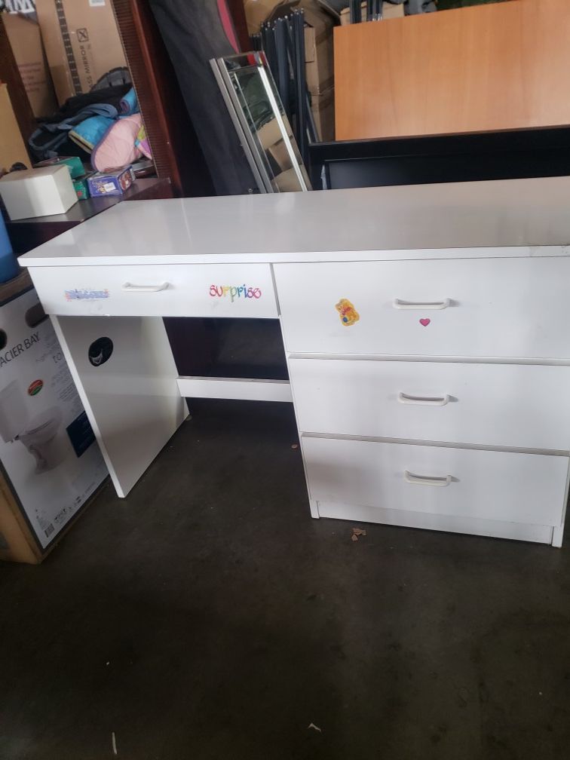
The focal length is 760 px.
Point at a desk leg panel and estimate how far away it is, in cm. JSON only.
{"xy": [124, 387], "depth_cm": 211.0}
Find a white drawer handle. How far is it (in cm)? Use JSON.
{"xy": [421, 305], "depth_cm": 158.4}
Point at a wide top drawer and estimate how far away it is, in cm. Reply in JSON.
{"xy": [158, 291], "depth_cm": 170.6}
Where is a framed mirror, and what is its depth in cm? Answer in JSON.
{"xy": [262, 122], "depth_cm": 233.0}
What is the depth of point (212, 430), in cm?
237.3
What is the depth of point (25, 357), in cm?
188.0
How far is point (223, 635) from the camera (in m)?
1.76
